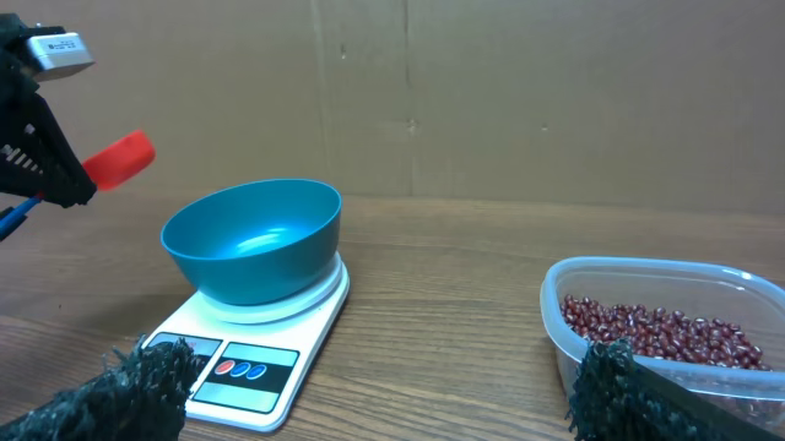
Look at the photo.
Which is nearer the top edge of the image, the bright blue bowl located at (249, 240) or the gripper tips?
The bright blue bowl located at (249, 240) is nearer the top of the image than the gripper tips.
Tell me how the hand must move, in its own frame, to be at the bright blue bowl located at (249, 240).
It's 160 millimetres left, 138 millimetres down and 325 millimetres forward.
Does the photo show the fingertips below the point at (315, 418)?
Nope.
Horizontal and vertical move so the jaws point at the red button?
Just 131 millimetres left and 169 millimetres down.
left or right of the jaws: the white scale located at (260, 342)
Pretty sure it's left.
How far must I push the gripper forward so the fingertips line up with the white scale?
Still 190 millimetres.
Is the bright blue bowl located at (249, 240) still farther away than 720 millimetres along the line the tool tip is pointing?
nope
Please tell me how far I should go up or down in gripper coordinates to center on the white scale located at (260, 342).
In the tool frame, the vertical correction needed to align with the white scale located at (260, 342) is 164 millimetres down.
